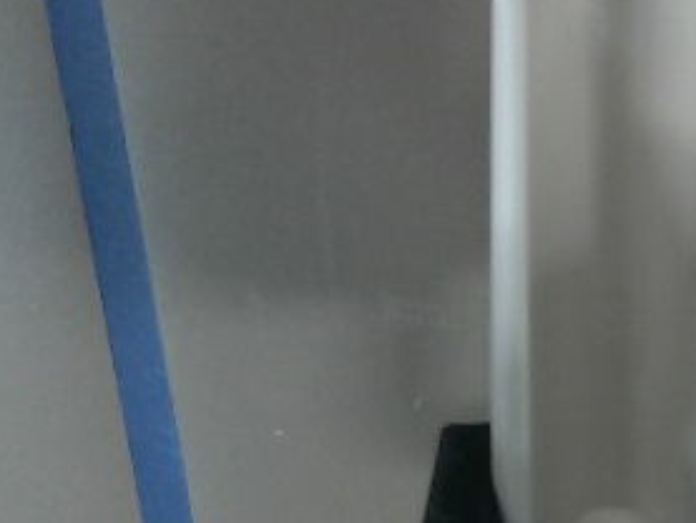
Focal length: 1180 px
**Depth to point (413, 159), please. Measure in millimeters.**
The depth is 211 mm.

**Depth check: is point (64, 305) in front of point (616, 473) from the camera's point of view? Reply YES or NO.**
NO

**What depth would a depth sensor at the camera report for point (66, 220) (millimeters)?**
That's 223 mm.

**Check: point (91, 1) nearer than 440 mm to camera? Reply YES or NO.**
YES

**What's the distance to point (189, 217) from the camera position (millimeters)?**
It's roughly 220 mm from the lens.

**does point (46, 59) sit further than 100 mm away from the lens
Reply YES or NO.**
YES

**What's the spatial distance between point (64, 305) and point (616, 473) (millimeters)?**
They're about 118 mm apart.

